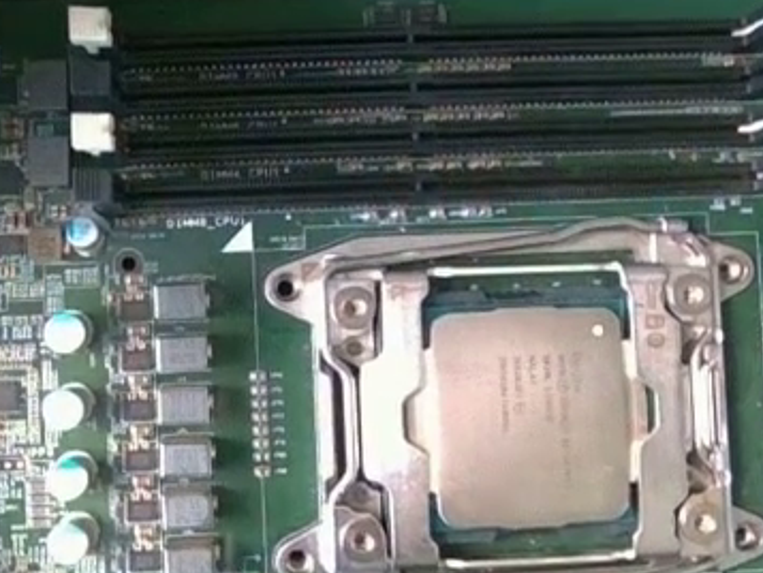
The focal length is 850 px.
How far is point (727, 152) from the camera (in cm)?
17.5
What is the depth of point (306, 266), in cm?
17.3
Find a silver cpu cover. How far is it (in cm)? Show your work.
Pixel: (524, 437)
Opposite edges: (319, 425), (724, 399)
Span in the image = √((724 − 319)² + (425 − 399)²) = 406 px
Physical span ≈ 8.2 cm
Depth = focal length × physical span ÷ span in the image = 850 × 8.2 ÷ 406 = 17.2 cm
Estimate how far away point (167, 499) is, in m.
0.165
